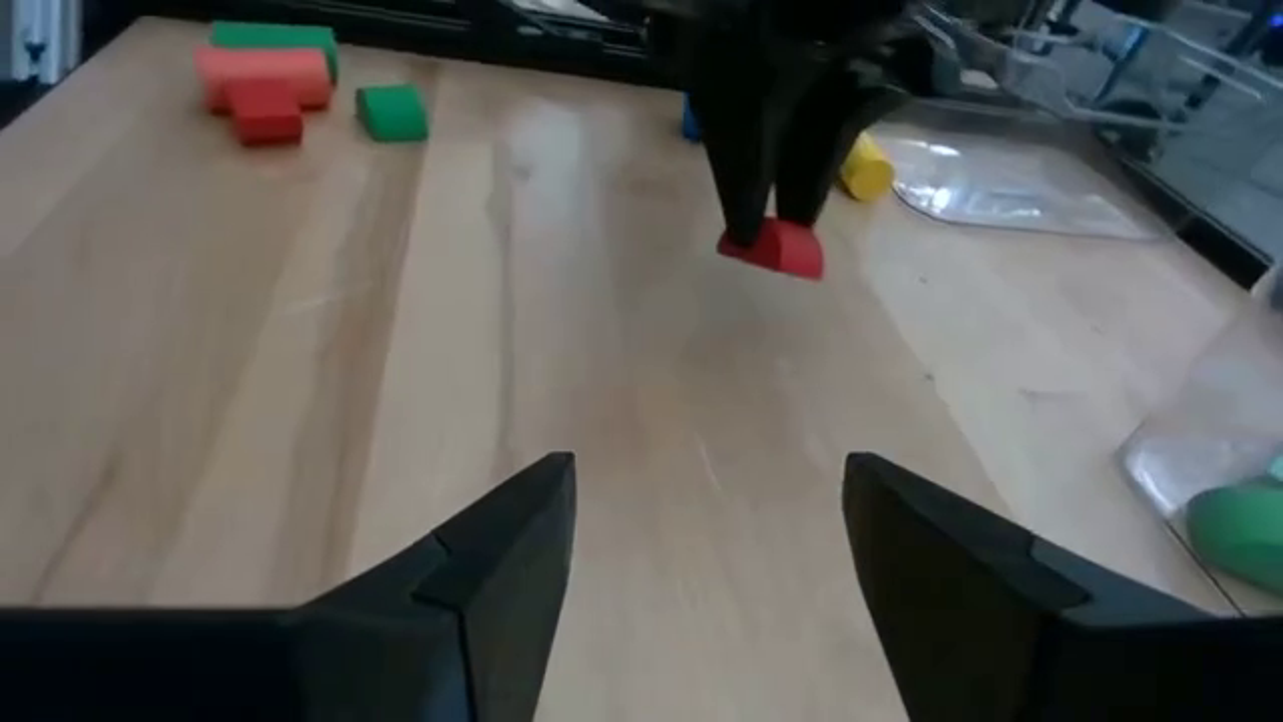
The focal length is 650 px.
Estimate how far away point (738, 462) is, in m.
0.243
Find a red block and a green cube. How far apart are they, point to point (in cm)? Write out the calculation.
Red block: at (261, 99), depth ≈ 32.8 cm
Green cube: at (389, 103), depth ≈ 35.6 cm
Difference in the image plane ≈ 5.5 cm
Depth difference = 35.6 − 32.8 = 2.8 cm
Total distance = √(difference in the image plane² + depth difference²) = √(5.5² + 2.8²) = 6.2 cm
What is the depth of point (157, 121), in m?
0.327
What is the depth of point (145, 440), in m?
0.200
